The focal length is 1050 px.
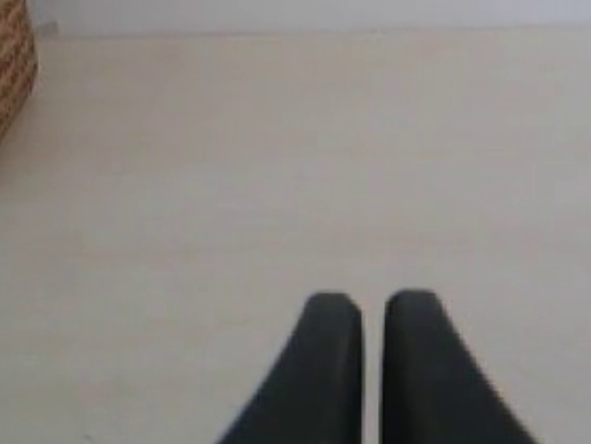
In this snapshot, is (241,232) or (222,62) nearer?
(241,232)

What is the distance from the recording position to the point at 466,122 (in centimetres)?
60.6

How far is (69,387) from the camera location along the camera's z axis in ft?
1.444

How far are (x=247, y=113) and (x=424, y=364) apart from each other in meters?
0.541

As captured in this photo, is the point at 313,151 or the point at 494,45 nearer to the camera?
the point at 313,151

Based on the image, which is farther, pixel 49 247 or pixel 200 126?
pixel 200 126

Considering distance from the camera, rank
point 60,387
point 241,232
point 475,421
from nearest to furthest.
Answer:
point 475,421
point 60,387
point 241,232

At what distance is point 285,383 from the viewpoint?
96mm

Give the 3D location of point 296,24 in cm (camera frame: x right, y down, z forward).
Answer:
(0.0, -13.8, 72.6)

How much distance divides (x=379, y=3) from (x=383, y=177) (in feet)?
0.660

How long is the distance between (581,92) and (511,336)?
239 millimetres

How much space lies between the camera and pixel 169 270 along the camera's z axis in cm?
50.0

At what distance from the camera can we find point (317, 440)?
0.086 m

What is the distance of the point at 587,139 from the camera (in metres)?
0.580

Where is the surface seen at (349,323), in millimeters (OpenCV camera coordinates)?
(6, 10, 110)

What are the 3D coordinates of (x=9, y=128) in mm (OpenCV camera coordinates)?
(-160, -54, 604)

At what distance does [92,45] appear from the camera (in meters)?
0.732

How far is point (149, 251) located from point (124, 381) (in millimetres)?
89

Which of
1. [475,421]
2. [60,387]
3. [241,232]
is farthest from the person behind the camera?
[241,232]

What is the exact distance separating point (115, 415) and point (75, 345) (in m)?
0.049

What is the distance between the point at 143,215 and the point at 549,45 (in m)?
0.311

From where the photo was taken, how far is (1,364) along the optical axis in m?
0.454

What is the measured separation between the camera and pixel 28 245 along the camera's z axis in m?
0.527
